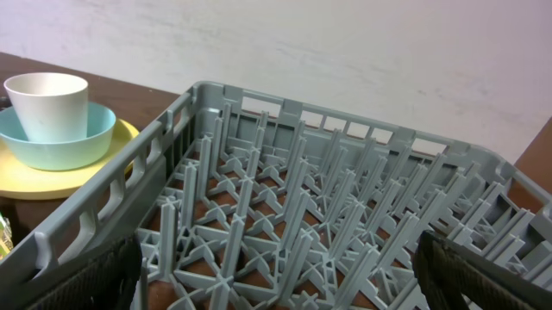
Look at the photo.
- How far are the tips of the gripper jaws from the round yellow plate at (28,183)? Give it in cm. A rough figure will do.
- 33 centimetres
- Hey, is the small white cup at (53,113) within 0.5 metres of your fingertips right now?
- Yes
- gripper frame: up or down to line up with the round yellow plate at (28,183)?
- Down
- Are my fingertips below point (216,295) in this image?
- No
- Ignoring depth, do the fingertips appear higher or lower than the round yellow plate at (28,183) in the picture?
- Lower
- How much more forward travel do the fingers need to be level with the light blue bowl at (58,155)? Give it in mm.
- 202 millimetres
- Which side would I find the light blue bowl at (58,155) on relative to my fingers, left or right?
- Left
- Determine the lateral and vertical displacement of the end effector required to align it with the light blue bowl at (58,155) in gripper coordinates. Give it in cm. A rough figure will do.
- 24 centimetres to the left, 6 centimetres down
